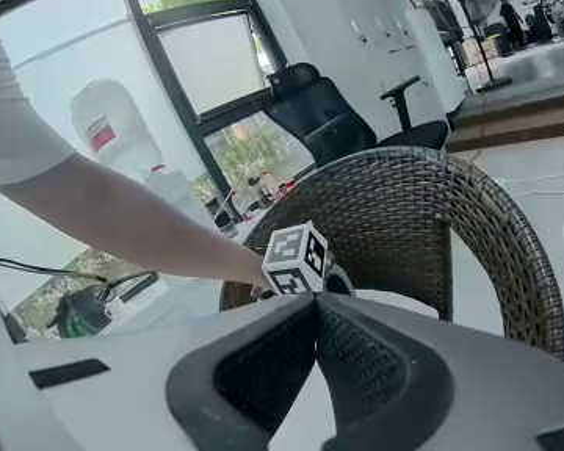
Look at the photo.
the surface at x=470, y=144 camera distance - 1467 mm
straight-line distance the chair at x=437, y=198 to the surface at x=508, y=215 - 107 mm
